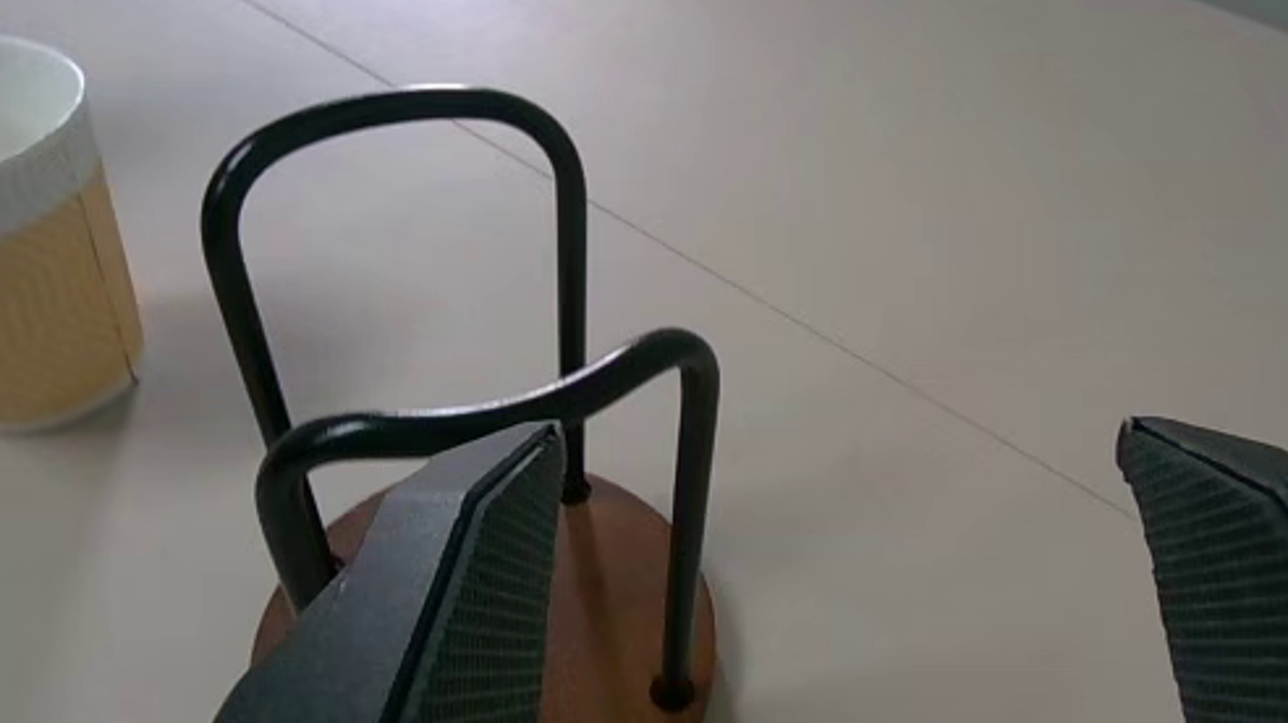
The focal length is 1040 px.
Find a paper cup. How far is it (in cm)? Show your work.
Location: (22, 294)
Endpoints: (24, 43), (24, 430)
Apparent size = 430 - 43 = 387 px
Real size ~ 10.4 cm
Depth = focal length * real size / apparent size = 1040 * 10.4 / 387 = 27.9 cm
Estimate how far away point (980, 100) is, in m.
0.48
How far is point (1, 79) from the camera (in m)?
0.28
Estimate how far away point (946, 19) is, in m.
0.55
